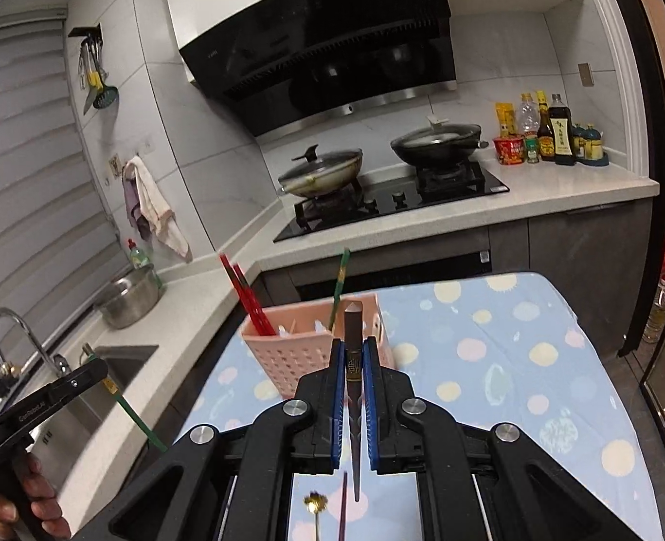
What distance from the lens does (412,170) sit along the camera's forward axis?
3.938 feet

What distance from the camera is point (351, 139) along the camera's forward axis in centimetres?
122.3

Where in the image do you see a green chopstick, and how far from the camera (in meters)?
(340, 283), 0.374 meters

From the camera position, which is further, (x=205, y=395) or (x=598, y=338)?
(x=598, y=338)

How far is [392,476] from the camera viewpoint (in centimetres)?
28.7

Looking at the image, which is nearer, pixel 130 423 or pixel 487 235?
pixel 130 423

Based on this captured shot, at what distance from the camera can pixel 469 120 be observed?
1.061 metres

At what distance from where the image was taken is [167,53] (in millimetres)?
733

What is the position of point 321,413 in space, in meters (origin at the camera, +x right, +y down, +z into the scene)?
(-0.004, 0.041, 0.080)

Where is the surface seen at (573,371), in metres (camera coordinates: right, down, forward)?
(0.327, 0.139, 0.296)

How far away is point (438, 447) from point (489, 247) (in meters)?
0.797

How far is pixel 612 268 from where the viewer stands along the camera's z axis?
65.8 centimetres

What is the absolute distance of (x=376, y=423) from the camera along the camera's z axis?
74 millimetres

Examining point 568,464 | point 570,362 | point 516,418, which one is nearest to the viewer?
point 568,464

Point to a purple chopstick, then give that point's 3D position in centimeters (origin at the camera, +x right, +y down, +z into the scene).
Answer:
(341, 527), at (0.3, 28.4, 24.5)

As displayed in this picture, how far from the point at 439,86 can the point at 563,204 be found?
0.687m

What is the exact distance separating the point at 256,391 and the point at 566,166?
1166 mm

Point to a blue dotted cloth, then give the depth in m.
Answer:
(499,366), 0.366 m

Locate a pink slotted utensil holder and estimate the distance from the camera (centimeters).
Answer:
[295,346], 36.5 centimeters

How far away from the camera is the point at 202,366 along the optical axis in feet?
2.013

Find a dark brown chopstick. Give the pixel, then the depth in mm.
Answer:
(354, 385), 112 mm

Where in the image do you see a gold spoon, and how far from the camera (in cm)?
(315, 531), 24.6 cm

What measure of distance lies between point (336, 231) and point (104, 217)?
948 millimetres
